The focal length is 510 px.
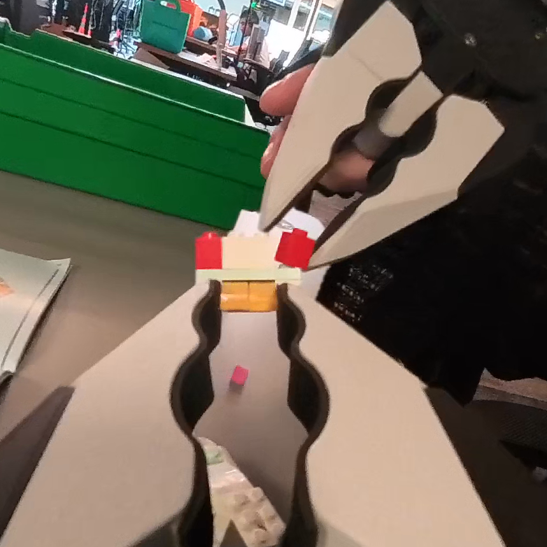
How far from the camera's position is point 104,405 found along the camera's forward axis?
0.087m

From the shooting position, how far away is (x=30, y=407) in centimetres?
21.7

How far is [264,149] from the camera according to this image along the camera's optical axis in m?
0.483

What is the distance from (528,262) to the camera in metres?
0.336

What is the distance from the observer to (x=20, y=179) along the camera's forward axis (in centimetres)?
46.4

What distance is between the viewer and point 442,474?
0.076 meters

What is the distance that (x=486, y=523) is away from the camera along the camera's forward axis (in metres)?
0.068

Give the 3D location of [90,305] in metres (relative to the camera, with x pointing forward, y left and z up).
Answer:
(0.311, 0.113, -0.022)

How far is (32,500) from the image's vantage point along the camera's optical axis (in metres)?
0.068

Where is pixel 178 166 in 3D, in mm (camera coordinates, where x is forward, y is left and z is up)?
(483, 89, 92)

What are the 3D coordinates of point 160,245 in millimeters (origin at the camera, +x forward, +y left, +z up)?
(437, 97, 19)

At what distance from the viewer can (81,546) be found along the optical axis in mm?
62
